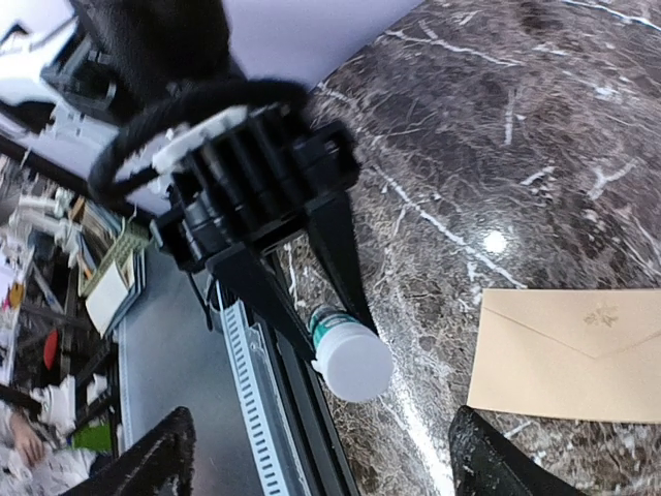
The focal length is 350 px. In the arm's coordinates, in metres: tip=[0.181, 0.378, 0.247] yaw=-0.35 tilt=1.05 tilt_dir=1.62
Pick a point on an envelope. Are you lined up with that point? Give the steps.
Envelope: pixel (563, 353)
Spot straight below the gripper: (476, 411)
Error right in the image ≈ 0.082 m
Error up in the image ≈ 0.035 m
Image right, in the arm's axes = (cos(yaw), sin(yaw)) = (cos(-0.35), sin(-0.35)) = (0.939, -0.343)
Image up, in the arm's axes = (-sin(yaw), cos(yaw)) = (0.343, 0.939)
Move = error right × image right + error up × image up = 0.082 × (0.939, -0.343) + 0.035 × (0.343, 0.939) = (0.089, 0.005) m
New position = tip + move = (0.181, 0.378) + (0.089, 0.005) = (0.270, 0.383) m
Length of the move = √(0.089² + 0.005²) = 0.089 m
Lined up (within 0.02 m)? 0.089 ≥ 0.02, so no
